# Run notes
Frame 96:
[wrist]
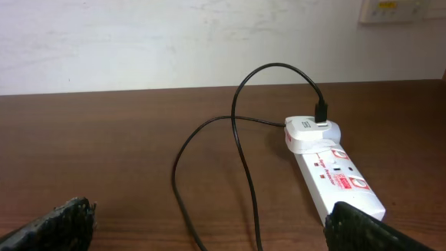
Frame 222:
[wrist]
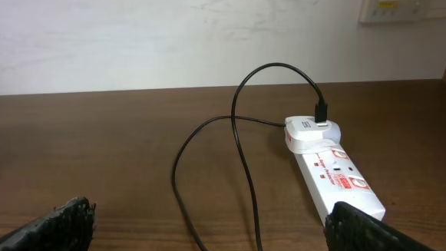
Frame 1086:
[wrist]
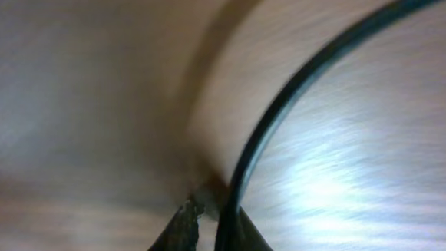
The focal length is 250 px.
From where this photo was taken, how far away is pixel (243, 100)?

7.8 cm

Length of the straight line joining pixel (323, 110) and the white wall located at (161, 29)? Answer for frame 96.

39.2 cm

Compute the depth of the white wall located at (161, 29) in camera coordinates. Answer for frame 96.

54.6 cm

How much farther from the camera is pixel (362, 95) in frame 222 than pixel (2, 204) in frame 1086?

47.5 cm

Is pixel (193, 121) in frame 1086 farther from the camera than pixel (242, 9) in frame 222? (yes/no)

No

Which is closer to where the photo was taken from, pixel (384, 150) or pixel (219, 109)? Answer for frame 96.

Pixel (384, 150)

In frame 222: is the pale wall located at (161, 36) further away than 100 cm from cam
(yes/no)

No

